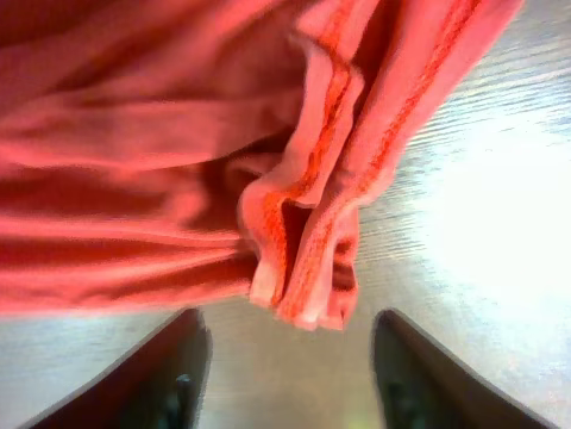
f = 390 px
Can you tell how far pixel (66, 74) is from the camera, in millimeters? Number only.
131
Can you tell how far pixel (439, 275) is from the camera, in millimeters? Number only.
181
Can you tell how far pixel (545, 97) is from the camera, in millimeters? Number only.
137
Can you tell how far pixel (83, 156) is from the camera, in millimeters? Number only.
143
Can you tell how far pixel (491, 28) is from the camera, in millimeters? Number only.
122
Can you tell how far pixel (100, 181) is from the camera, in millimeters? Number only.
152
